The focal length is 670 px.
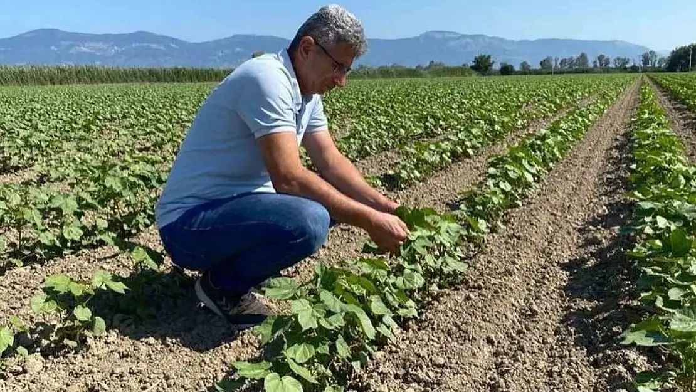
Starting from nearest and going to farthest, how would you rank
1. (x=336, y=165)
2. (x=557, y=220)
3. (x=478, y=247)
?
(x=336, y=165)
(x=478, y=247)
(x=557, y=220)

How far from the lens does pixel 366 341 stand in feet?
9.17

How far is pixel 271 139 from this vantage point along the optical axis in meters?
2.75

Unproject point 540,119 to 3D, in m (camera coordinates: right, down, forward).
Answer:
(4.02, -1.60, 13.93)

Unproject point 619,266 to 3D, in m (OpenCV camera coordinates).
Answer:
(1.61, 0.42, 3.95)

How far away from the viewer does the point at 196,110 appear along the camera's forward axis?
570 inches

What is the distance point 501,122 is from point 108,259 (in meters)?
7.81

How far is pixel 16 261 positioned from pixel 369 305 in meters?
2.44

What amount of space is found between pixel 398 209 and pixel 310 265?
107 centimetres

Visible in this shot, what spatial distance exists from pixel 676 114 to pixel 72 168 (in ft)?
44.2

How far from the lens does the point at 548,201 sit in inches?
232

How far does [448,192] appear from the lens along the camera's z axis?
20.7 feet

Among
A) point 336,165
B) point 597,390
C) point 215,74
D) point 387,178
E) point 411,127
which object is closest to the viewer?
point 597,390

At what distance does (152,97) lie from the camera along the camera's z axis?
2216 centimetres

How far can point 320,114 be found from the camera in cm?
342

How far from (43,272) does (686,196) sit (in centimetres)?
382

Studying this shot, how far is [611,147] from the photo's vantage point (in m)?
9.43

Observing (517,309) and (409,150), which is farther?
(409,150)

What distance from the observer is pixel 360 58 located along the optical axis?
9.89ft

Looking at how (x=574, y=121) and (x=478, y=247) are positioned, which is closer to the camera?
(x=478, y=247)

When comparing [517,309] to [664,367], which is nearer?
[664,367]

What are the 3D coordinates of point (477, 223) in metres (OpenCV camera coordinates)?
(0.77, 0.16, 3.96)

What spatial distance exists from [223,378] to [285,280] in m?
0.54
